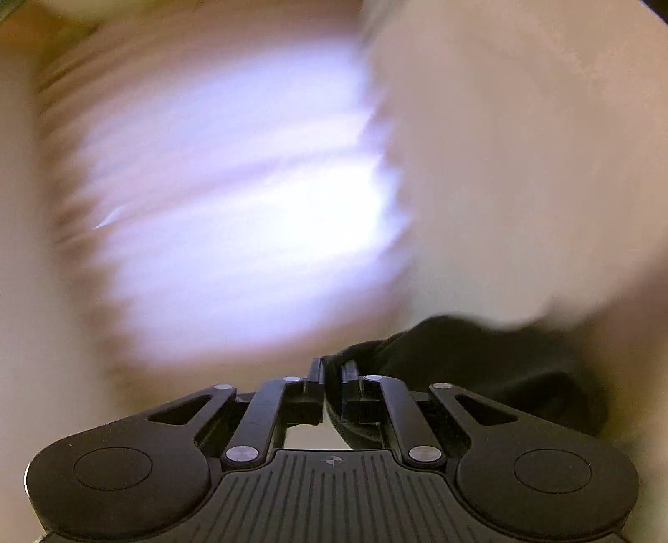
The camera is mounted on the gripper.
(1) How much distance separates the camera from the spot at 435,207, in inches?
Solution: Somewhere near 36.3 inches.
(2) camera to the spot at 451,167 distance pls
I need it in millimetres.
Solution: It's roughly 771 millimetres from the lens.
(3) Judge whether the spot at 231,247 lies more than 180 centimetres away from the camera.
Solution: nope
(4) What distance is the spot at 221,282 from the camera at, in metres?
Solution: I'd say 1.233 metres.
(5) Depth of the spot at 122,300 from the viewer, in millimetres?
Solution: About 1155 millimetres from the camera.
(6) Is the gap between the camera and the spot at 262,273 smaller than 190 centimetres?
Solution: yep
